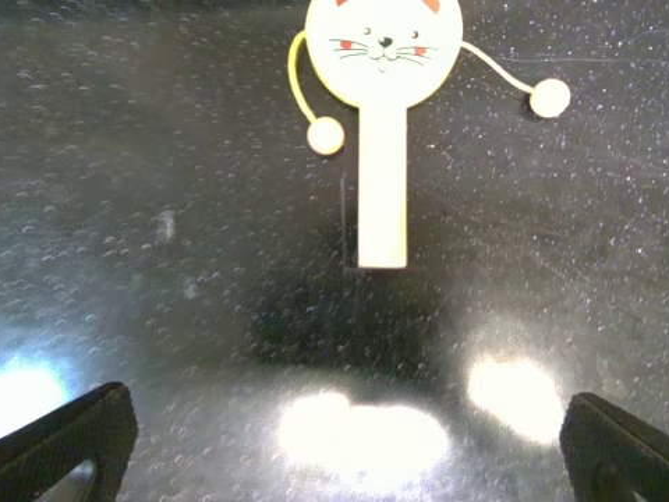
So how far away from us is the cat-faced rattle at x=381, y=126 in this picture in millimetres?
about 144 millimetres
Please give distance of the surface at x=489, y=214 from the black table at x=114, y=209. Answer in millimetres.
about 129 millimetres
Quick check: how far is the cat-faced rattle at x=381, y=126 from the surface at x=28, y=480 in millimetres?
about 122 millimetres
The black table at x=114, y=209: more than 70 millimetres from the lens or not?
yep
